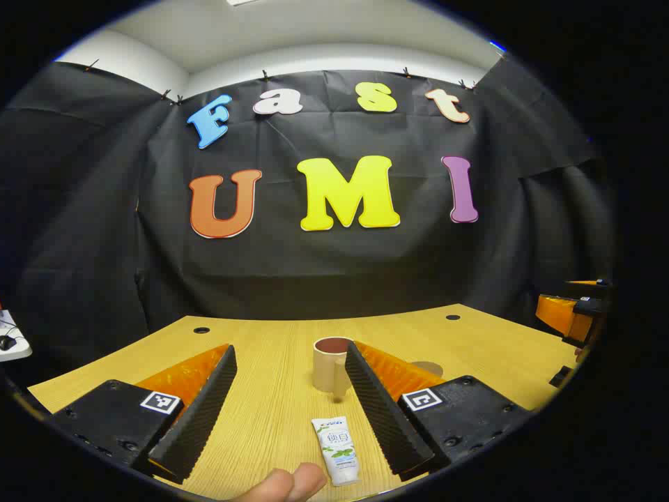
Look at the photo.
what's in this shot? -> A fisheye view over a light wooden table with a mug and a white tube between two black and orange gripper fingers, fingertips at the bottom edge, and a black curtain behind with colourful letters spelling "Fast UMI".
Could you estimate how far the wooden desktop @ x=267, y=404 is from the camera? -> 0.233 m
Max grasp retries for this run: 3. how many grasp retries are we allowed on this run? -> Up to 3 retries are allowed.
Let me know the depth of the cup @ x=331, y=364. -> 0.269 m
Are the camera and the spot at x=172, y=184 separated by more than 1 m? -> no
What's the z-distance of the spot at x=254, y=288 from the camera? -> 0.644 m
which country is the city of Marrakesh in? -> Marrakesh is in Morocco.
